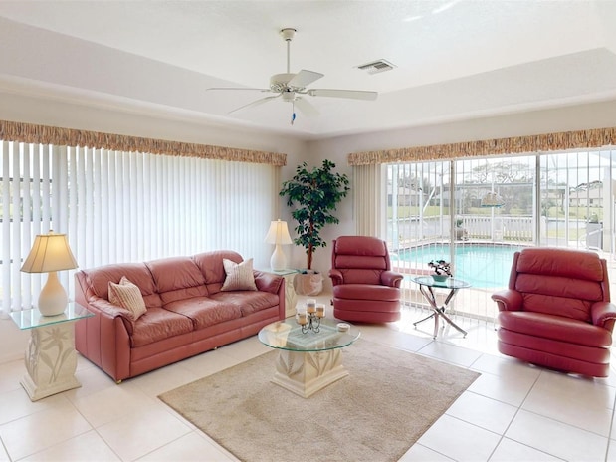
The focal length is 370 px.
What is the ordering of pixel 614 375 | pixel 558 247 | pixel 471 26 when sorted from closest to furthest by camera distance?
1. pixel 471 26
2. pixel 614 375
3. pixel 558 247

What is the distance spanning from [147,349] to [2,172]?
2.22 m

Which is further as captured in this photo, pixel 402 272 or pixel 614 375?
pixel 402 272

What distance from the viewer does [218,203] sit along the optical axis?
214 inches

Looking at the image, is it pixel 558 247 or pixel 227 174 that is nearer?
pixel 558 247

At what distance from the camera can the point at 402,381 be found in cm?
323

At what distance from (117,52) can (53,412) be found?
3118 millimetres

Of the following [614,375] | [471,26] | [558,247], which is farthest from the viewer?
[558,247]

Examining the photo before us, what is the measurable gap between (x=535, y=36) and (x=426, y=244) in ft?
10.2

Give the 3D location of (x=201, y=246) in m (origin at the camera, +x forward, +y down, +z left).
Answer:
(5.26, 0.22, 1.50)

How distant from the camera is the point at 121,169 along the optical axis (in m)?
4.39

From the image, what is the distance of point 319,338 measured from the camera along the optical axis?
126 inches

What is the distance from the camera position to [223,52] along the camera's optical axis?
3.35 m

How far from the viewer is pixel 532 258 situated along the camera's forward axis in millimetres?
4104

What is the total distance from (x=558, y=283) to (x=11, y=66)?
5.55 meters

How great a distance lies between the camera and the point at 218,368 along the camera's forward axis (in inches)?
138

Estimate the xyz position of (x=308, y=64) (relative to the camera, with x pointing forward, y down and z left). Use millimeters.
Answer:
(3613, -1622, -10)

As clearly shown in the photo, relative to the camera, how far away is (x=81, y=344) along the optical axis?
3707 mm

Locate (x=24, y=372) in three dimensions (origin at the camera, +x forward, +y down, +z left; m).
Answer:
(3.41, 1.30, 2.59)

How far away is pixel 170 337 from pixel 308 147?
436cm

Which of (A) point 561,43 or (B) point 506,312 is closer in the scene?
(A) point 561,43

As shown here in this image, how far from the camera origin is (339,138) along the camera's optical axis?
20.8ft

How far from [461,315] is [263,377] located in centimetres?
315
